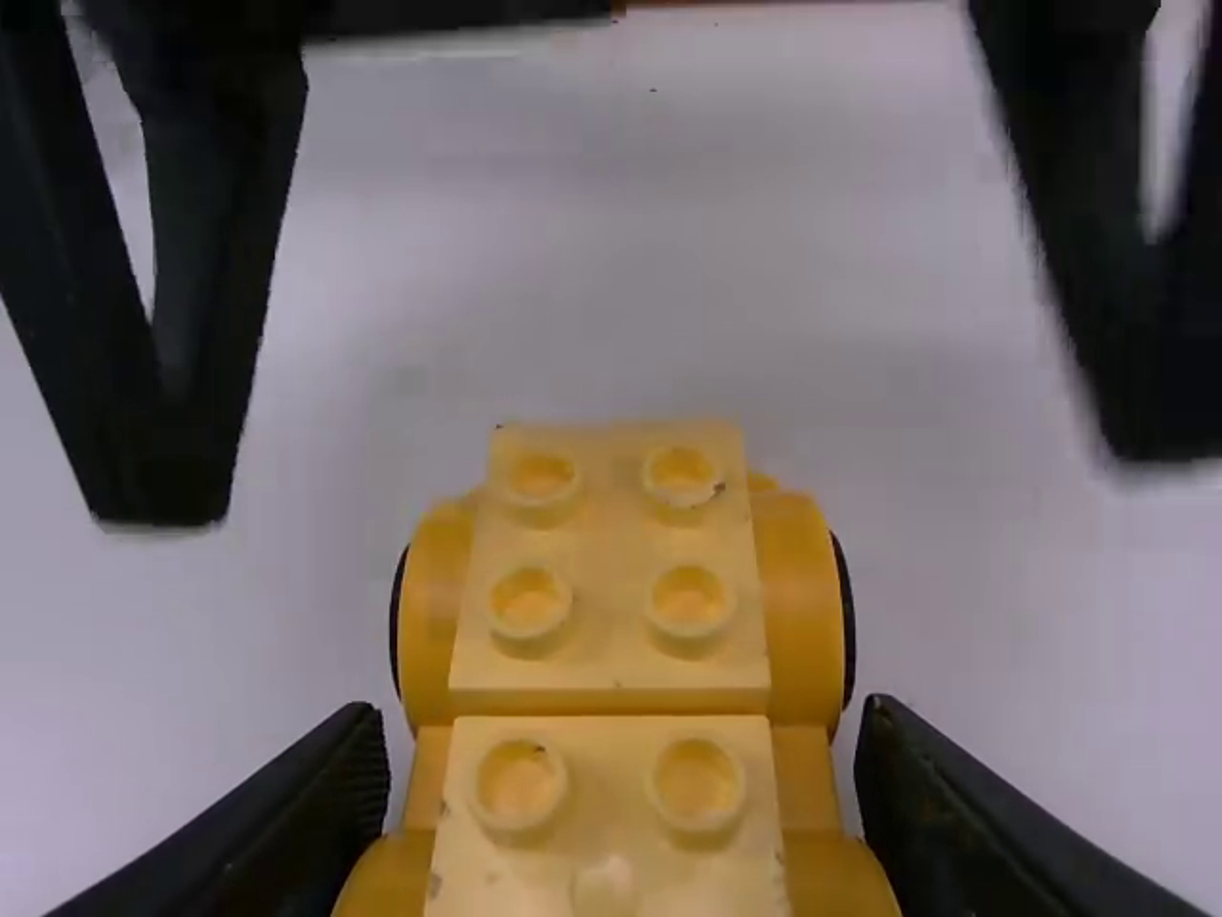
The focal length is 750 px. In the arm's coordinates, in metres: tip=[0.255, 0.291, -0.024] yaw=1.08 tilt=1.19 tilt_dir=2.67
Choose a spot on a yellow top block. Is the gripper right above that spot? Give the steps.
Yellow top block: pixel (575, 816)
Where the gripper would land: (618, 741)
Offset right in the image ≈ -0.003 m
Offset up in the image ≈ -0.015 m
Image right, in the arm's axes = (cos(yaw), sin(yaw)) = (cos(1.08), sin(1.08)) = (0.471, 0.882)
Image up, in the arm's axes = (-sin(yaw), cos(yaw)) = (-0.882, 0.471)
Move = offset right · image right + offset up · image up = -0.003 · (0.471, 0.882) + (-0.015) · (-0.882, 0.471) = (0.012, -0.010) m
New position = tip + move = (0.255, 0.291) + (0.012, -0.010) = (0.267, 0.281) m
Length of the move = √(0.012² + (-0.010)²) = 0.016 m
Lined up (within 0.02 m)? 0.016 < 0.02, so yes
